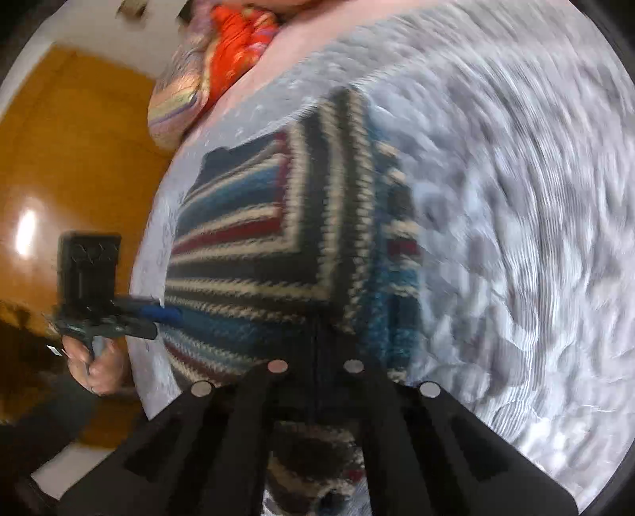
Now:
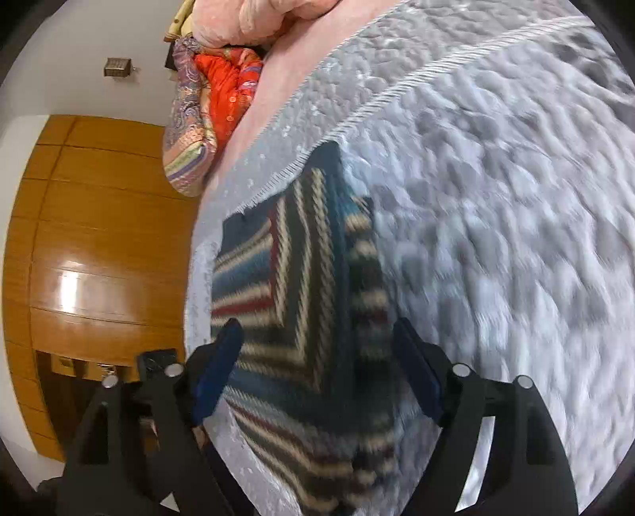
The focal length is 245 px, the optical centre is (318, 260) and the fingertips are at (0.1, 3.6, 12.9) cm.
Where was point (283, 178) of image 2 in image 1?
[285, 122]
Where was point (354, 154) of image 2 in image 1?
[374, 104]
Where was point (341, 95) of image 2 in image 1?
[367, 56]
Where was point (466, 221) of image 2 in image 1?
[496, 166]
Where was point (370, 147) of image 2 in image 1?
[393, 99]
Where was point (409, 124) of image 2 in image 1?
[438, 85]
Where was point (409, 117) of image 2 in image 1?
[439, 80]
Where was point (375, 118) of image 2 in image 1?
[402, 76]
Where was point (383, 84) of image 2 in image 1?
[415, 52]
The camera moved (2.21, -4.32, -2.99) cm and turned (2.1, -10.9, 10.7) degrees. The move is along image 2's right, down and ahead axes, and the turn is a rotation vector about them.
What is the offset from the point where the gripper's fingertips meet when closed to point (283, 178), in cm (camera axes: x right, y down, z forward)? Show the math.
Same point in image 1: (285, 122)
Lens distortion: too large to triangulate
Depth ≈ 30.5 cm
Right of the camera ≈ -4.6 cm
Down from the camera ≈ -10.8 cm
From the fingertips = (right, down, depth) − fingertips = (-4.6, -10.8, 30.5) − (0.1, 3.6, 12.9) = (-4.7, -14.4, 17.6) cm
Between the fingers? no
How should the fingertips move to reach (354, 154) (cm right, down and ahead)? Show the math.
Same point in image 1: (374, 104)
Lens distortion: too large to triangulate
Depth ≈ 19.2 cm
Right of the camera ≈ 3.1 cm
Down from the camera ≈ -9.0 cm
From the fingertips = (right, down, depth) − fingertips = (3.1, -9.0, 19.2) − (0.1, 3.6, 12.9) = (3.0, -12.6, 6.3) cm
Between the fingers? no
